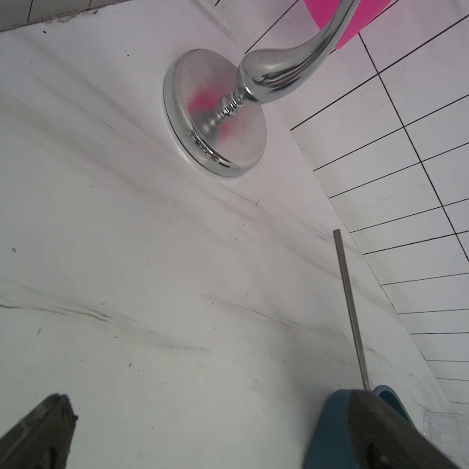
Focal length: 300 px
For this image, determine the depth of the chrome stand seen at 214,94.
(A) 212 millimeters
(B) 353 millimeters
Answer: B
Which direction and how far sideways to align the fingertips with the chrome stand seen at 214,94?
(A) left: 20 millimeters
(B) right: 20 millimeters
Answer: B
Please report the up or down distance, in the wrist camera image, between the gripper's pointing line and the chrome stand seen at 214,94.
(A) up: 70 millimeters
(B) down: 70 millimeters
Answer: A
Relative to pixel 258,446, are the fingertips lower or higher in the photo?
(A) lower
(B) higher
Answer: B
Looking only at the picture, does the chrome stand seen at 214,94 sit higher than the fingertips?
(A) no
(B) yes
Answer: B
